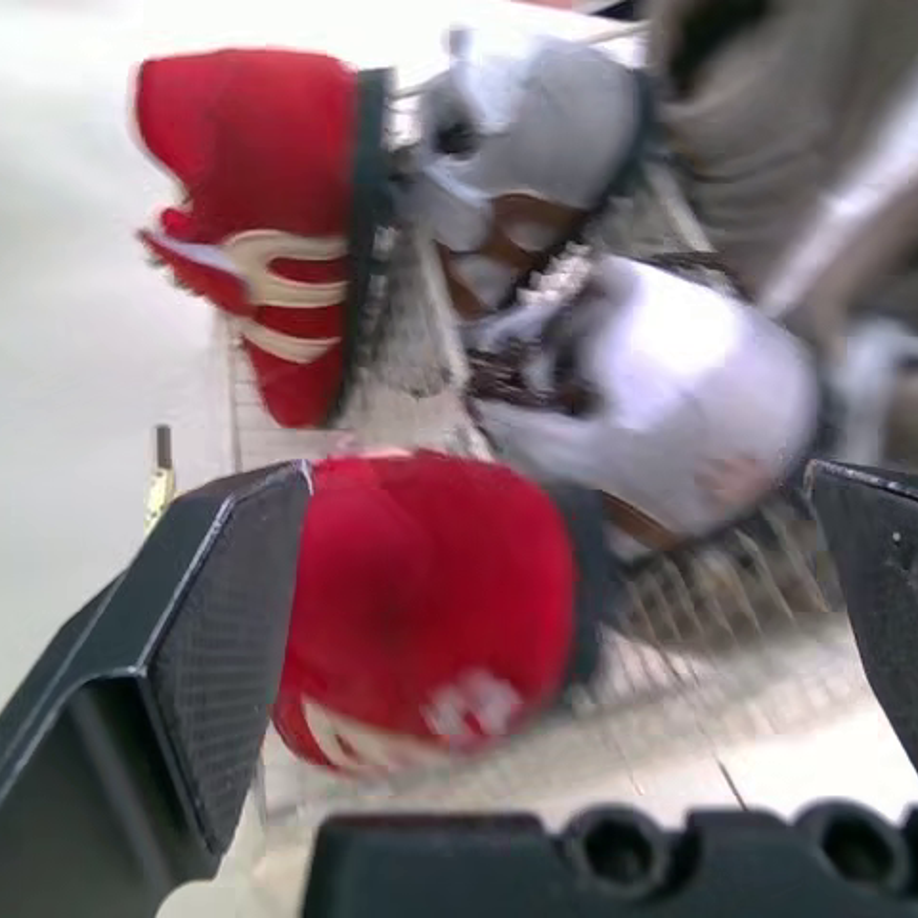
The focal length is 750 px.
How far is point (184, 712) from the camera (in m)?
0.064
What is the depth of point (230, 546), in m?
0.074
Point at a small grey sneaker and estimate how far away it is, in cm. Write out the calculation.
Pixel: (534, 125)
Opposite edges: (417, 167), (620, 193)
Size in pixels = √((620 - 417)² + (193 - 167)²) = 205 px
Actual size ≈ 6.5 cm
Distance from the camera = focal length × actual size / size in pixels = 750 × 6.5 / 205 = 23.8 cm
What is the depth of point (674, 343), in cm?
15.7
